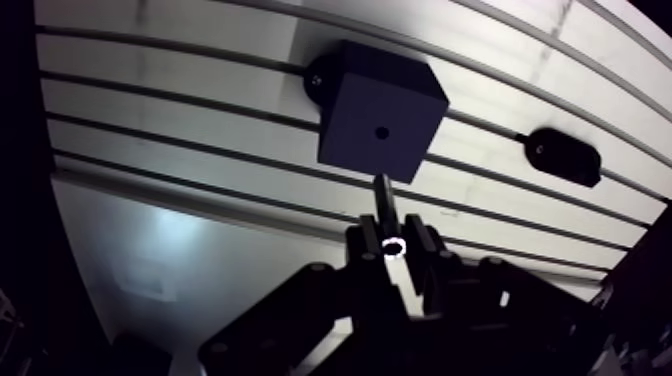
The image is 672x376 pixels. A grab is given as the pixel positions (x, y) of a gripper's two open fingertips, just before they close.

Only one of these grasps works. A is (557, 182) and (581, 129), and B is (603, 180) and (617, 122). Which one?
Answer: A

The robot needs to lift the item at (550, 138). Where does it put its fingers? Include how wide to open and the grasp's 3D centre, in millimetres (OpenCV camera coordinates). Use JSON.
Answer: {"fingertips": [[555, 183], [580, 126]], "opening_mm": 73, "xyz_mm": [252, -36, 333]}

